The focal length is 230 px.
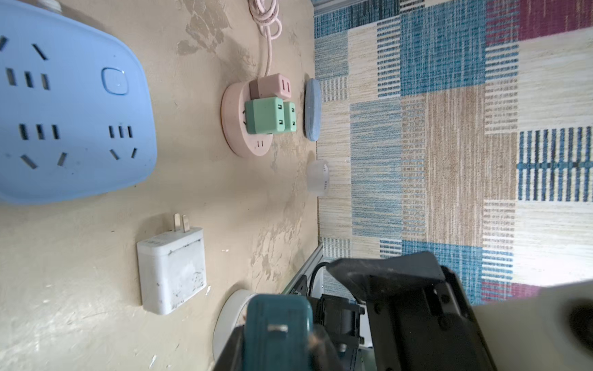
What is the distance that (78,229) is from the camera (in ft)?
0.489

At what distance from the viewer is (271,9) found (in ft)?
1.129

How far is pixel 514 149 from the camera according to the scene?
61.0 cm

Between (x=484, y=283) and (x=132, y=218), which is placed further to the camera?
(x=484, y=283)

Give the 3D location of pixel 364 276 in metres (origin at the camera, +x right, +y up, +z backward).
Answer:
(0.045, -0.058, -0.162)

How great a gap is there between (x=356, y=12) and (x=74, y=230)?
2.754ft

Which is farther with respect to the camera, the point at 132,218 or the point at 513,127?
the point at 513,127

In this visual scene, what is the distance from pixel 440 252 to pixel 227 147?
67.3 centimetres

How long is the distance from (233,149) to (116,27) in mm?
168

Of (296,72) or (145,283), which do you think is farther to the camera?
(296,72)

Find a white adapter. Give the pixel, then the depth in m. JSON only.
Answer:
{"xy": [170, 270], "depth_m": 0.187}

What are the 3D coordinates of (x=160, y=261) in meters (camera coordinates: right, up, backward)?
(-0.112, -0.058, -0.180)

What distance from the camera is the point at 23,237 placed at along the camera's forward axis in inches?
4.86

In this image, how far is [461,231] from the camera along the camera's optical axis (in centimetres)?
66.9

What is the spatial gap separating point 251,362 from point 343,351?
0.402 meters

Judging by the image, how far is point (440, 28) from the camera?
0.638 m

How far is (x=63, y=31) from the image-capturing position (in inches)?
4.62

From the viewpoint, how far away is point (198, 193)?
0.257m

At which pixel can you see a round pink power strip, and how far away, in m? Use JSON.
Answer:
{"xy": [239, 125], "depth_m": 0.286}
